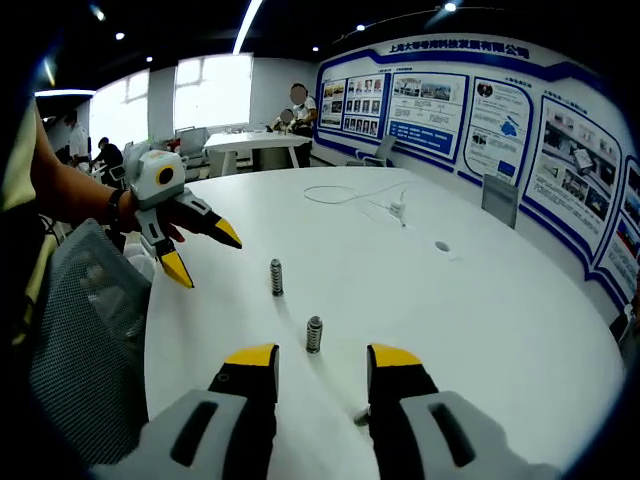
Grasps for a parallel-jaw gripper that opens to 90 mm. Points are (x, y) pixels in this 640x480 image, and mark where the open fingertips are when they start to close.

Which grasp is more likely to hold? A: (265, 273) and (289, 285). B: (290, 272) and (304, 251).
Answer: A

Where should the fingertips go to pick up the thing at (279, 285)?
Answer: [[267, 275], [287, 283]]

